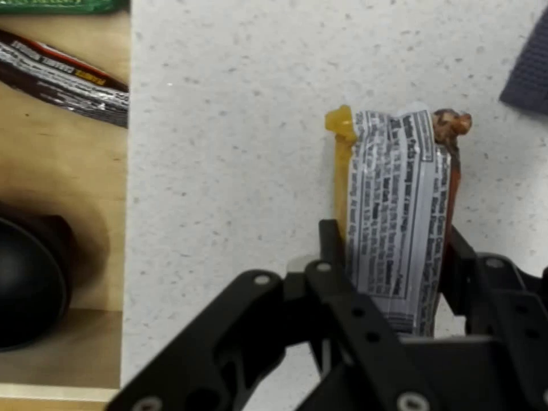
- Judging by depth only, is the snack bar at (397, 183) nearer to the viewer than the dark-wrapped bar at (48, 77)? Write 1 for yes and 0 for no.
- 1
- I need to know which is nearer the camera, the point at (390, 170) or the point at (44, 240).
- the point at (390, 170)
- is the camera less than 30 cm away from the point at (181, 215)
Write 1 for yes and 0 for no.
- 1
- How far into the scene is the point at (278, 62), counting from the camera? Report lengths in cm.
- about 17 cm
- Is the point at (355, 177) further away from the camera than the point at (86, 379)? Write 1 for yes and 0 for no.
- 0
- What's the camera depth reading for the point at (473, 23)? Report lengths in cm.
- about 17 cm
